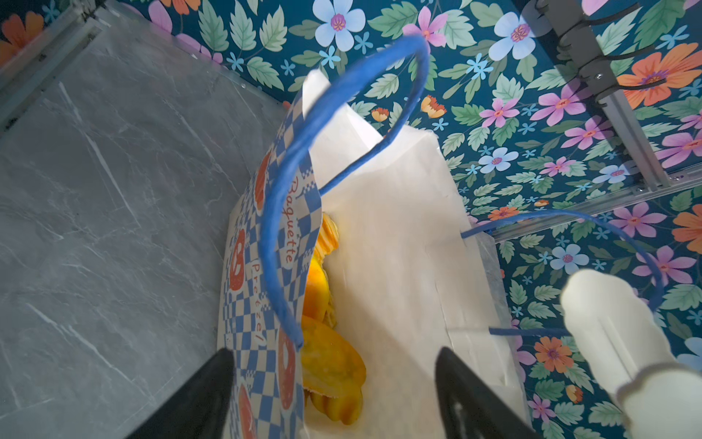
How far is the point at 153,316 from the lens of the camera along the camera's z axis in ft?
0.968

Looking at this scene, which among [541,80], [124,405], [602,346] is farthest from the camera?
[541,80]

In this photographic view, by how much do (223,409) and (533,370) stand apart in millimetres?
1003

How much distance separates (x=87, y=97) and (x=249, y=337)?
393 millimetres

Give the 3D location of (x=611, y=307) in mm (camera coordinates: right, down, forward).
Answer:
(152, 45, 137)

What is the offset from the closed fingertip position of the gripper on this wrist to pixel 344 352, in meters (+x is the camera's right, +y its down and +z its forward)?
(0.006, 0.091, 0.188)

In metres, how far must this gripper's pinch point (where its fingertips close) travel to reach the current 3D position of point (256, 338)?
0.098

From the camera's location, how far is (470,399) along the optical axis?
2.50 inches

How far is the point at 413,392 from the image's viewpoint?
9.59 inches

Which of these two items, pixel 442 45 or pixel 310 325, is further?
pixel 442 45

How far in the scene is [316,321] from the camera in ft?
0.944

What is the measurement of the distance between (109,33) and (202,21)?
0.456 ft

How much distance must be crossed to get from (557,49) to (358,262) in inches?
18.76

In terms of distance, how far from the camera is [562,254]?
2.620ft

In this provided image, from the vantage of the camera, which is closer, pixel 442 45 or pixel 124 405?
pixel 124 405

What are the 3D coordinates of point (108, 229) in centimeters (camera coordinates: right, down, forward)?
(-28.2, 1.0, 29.7)

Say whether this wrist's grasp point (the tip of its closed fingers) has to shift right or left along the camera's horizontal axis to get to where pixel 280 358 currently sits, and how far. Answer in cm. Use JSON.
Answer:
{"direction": "left", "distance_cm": 3.3}

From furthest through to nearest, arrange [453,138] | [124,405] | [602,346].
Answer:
[453,138], [124,405], [602,346]

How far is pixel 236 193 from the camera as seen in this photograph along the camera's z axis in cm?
40.1

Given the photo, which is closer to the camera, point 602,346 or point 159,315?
point 602,346

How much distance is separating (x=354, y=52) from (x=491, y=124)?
1.128 feet

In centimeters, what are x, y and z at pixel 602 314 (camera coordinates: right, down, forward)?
(14.9, 4.9, 13.9)

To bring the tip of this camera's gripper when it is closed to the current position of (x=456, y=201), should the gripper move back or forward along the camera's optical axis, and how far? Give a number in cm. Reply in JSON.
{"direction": "forward", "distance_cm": 13.1}

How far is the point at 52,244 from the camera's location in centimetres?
26.7

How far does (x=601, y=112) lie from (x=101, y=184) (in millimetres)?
874

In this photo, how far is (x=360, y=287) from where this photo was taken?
13.02 inches

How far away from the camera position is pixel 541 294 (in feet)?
2.688
